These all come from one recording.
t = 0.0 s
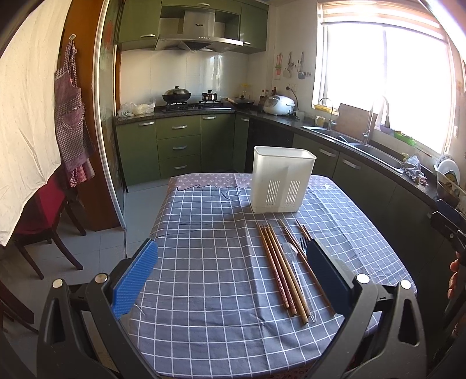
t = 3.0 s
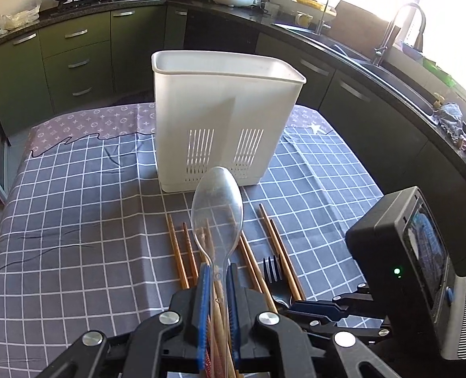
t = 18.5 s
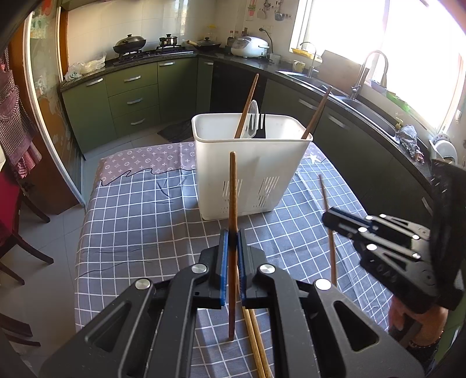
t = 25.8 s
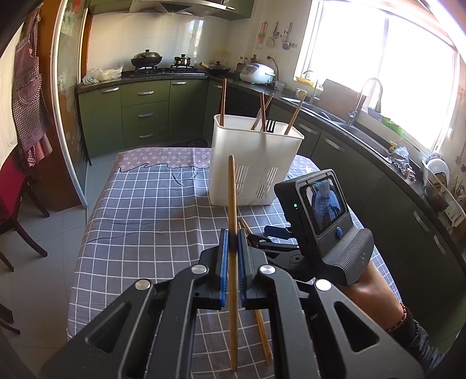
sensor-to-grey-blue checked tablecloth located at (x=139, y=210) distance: 296 millimeters
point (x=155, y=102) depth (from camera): 1416 millimeters
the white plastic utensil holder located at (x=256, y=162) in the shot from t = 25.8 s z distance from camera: 281 millimeters
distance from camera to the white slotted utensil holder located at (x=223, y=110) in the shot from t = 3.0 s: 219 millimeters
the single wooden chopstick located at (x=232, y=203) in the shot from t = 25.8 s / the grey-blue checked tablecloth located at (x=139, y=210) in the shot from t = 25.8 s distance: 237 millimeters
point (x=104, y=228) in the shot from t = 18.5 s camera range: 250 millimeters
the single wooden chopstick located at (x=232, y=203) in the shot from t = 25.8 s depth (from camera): 129 millimeters
